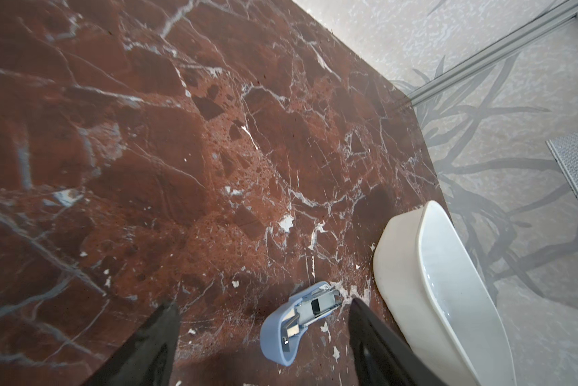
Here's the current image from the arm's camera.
Prompt: Suppose you drive the end effector forward by 15 cm. Would you still come up short of the light blue plastic stapler? Yes or no?
Response: No.

Prompt: In the left-right direction, how far is the light blue plastic stapler from the fingers?
Response: Probably 4.3 cm to the right.

